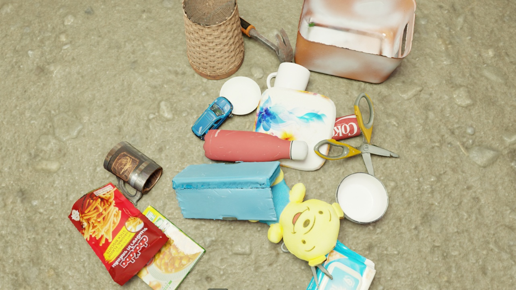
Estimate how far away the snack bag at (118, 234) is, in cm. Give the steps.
Opposite edges: (80, 198), (146, 264)
True span ≈ 20.8 cm
Span in the image = √((146 − 80)² + (264 − 198)²) = 93 px
Focal length ≈ 370 px
Depth = focal length × true span / span in the image = 370 × 20.8 / 93 = 82.8 cm
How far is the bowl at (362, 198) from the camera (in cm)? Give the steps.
Opposite edges: (335, 198), (388, 198)
True span ≈ 12.0 cm
Span in the image = 388 − 335 = 53 px
Depth = focal length × true span / span in the image = 370 × 12.0 / 53 = 83.8 cm
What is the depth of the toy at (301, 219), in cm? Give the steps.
Opposite edges: (273, 196), (338, 233)
True span ≈ 16.3 cm
Span in the image = √((338 − 273)² + (233 − 196)²) = 75 px
Depth = focal length × true span / span in the image = 370 × 16.3 / 75 = 80.4 cm
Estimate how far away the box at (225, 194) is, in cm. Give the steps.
Opposite edges: (172, 179), (275, 179)
True span ≈ 22.9 cm
Span in the image = 275 − 172 = 103 px
Depth = focal length × true span / span in the image = 370 × 22.9 / 103 = 82.3 cm
